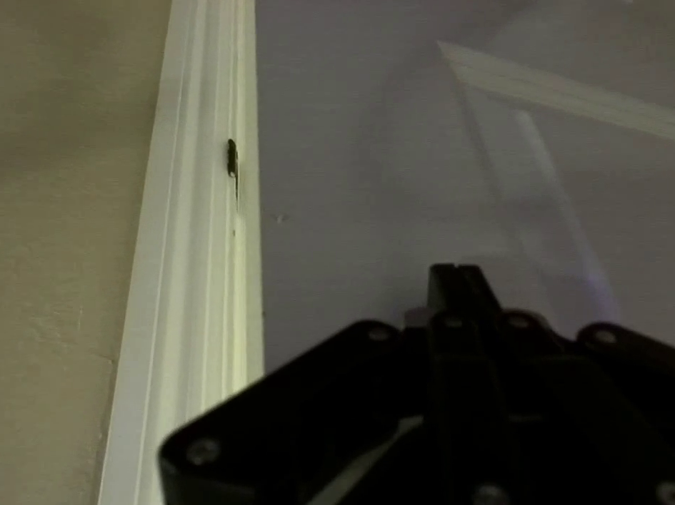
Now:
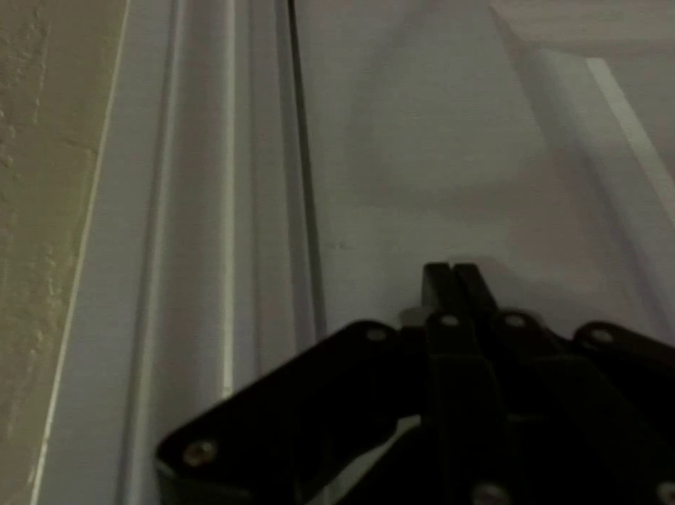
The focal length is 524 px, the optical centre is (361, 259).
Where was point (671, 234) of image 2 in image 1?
hidden
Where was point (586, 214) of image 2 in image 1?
hidden
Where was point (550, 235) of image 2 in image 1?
hidden
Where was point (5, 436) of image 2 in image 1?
out of view
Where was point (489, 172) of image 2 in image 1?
hidden
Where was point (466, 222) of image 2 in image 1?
hidden
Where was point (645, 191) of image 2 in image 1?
hidden
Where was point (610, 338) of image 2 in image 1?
on the gripper
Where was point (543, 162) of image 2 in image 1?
hidden
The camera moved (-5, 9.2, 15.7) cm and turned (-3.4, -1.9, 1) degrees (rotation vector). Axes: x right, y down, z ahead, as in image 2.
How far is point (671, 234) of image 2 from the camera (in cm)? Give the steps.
Same point in image 1: hidden, so can't triangulate
Depth ≈ 19.7 cm
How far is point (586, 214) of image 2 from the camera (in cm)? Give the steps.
Same point in image 1: hidden, so can't triangulate
Depth ≈ 20.0 cm
